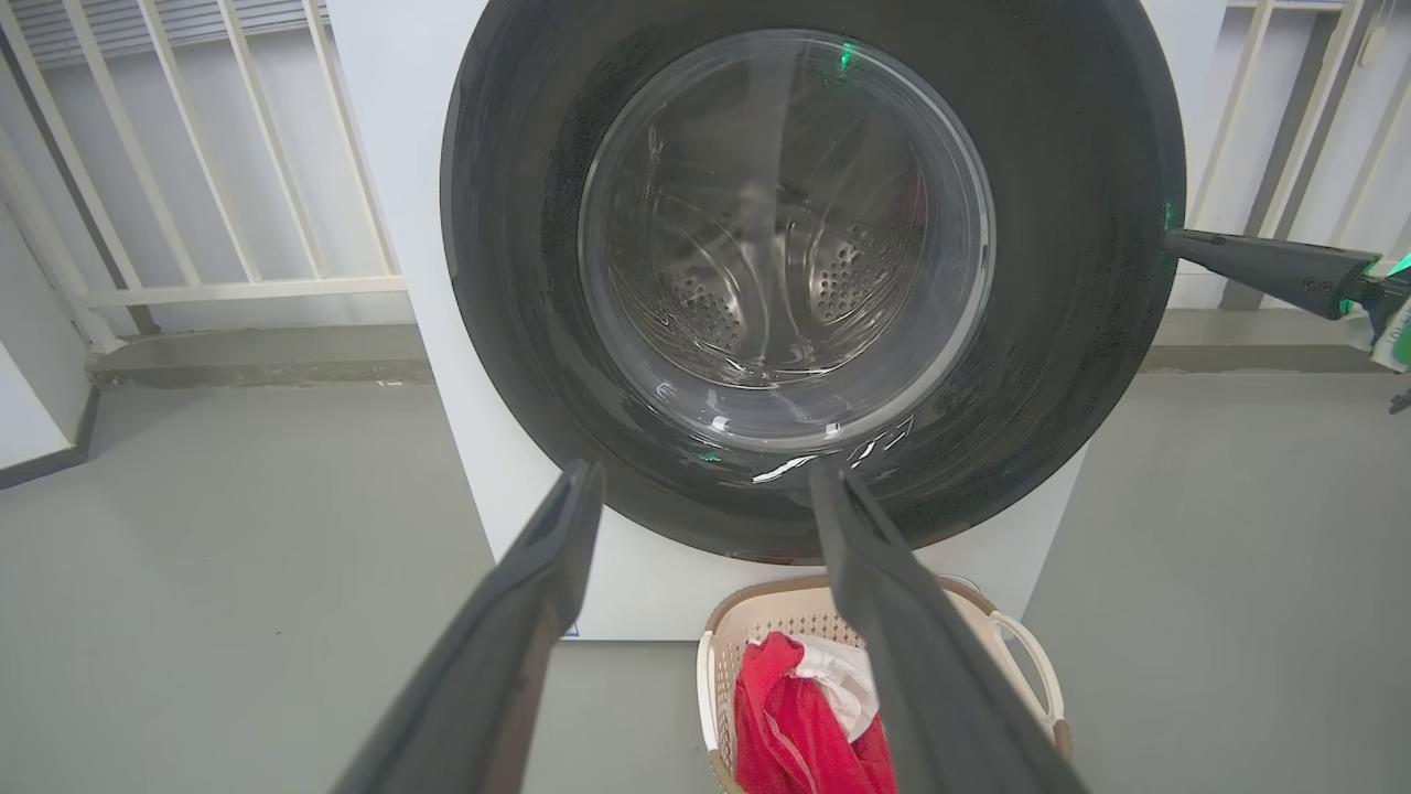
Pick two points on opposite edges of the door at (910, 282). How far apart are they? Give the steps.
Physical span ≈ 48.5 cm
Endpoints: (452, 282), (1172, 282)
Apparent span = 1172 - 452 = 720 px
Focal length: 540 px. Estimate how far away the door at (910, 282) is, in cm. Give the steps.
Distance from the camera = focal length * physical span / apparent span = 540 * 48.5 / 720 = 36.4 cm
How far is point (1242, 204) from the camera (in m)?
1.181
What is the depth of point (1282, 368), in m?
1.215
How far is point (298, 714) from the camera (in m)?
0.595
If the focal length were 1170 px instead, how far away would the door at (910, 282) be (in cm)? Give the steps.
Distance from the camera = focal length * physical span / apparent span = 1170 * 48.5 / 720 = 78.8 cm
